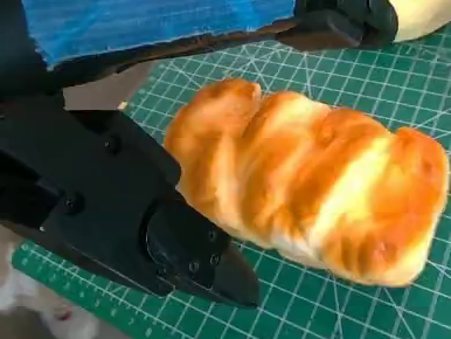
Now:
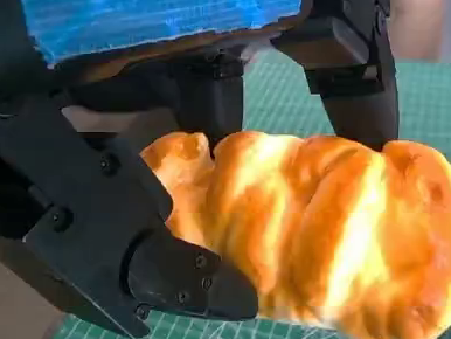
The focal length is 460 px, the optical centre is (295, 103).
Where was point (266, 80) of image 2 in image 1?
out of view
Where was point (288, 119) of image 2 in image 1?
out of view
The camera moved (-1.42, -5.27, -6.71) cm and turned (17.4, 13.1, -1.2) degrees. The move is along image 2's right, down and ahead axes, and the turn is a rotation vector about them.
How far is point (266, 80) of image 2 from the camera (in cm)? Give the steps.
In image 1: out of view, so can't triangulate
Estimated depth ≈ 49.1 cm
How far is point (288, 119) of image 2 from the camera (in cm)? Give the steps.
In image 1: out of view, so can't triangulate
Estimated depth ≈ 42.9 cm
